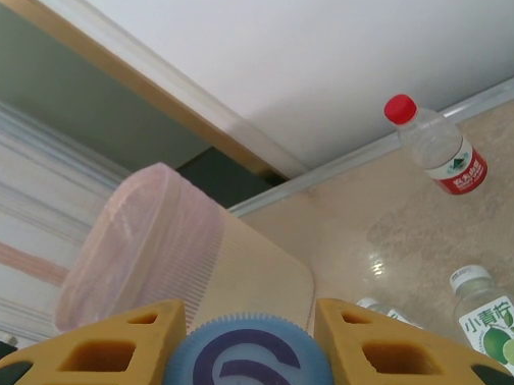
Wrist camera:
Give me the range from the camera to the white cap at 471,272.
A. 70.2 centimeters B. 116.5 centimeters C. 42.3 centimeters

C. 42.3 centimeters

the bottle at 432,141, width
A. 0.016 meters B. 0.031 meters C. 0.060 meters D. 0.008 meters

C. 0.060 meters

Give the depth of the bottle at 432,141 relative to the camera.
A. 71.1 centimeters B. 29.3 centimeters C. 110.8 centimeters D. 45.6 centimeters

D. 45.6 centimeters

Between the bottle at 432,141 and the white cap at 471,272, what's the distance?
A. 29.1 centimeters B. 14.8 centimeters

B. 14.8 centimeters

